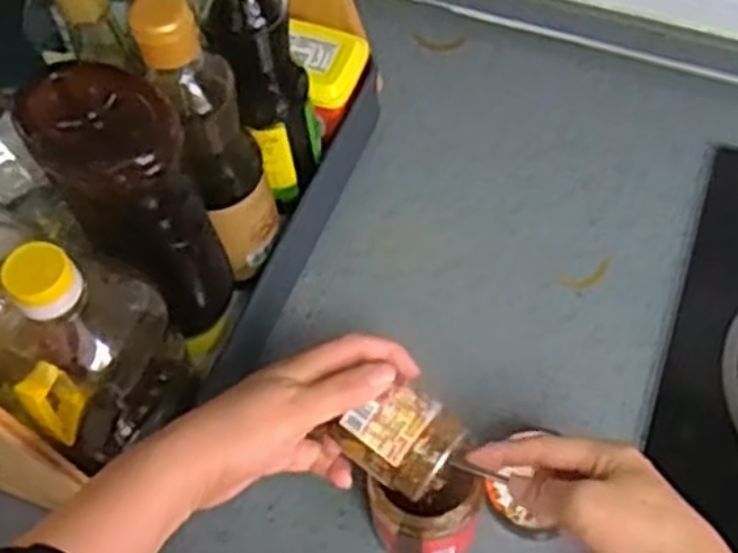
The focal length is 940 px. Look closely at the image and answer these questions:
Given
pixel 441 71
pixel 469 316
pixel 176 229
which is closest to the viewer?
pixel 176 229

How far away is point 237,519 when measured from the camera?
2.054 ft

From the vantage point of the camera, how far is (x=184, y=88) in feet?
1.804

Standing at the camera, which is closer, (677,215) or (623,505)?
(623,505)

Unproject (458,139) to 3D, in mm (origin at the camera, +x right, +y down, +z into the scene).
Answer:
(74, -114, 780)

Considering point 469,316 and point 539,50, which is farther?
point 539,50

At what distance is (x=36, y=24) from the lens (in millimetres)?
614

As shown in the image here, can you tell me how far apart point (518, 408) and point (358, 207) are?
0.205 metres

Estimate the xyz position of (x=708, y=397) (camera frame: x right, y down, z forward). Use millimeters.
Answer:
(235, 84, 639)

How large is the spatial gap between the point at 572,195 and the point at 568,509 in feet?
1.120

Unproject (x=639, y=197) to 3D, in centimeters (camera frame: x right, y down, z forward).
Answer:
(21.6, -6.4, 74.2)

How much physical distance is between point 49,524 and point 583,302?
42.4 cm

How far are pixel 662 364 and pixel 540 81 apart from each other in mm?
281

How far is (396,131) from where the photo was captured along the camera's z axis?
786 mm

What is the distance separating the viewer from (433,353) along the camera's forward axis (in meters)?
0.677

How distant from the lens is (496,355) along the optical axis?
2.231ft

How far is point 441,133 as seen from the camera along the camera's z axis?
78.5cm

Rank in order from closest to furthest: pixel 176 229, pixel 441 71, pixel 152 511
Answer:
pixel 152 511, pixel 176 229, pixel 441 71

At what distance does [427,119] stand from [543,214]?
0.132 meters

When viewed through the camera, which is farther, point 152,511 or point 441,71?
point 441,71

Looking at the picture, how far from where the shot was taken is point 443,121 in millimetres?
791

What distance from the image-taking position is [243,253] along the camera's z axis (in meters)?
0.650

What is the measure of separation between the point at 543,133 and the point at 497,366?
0.220 metres
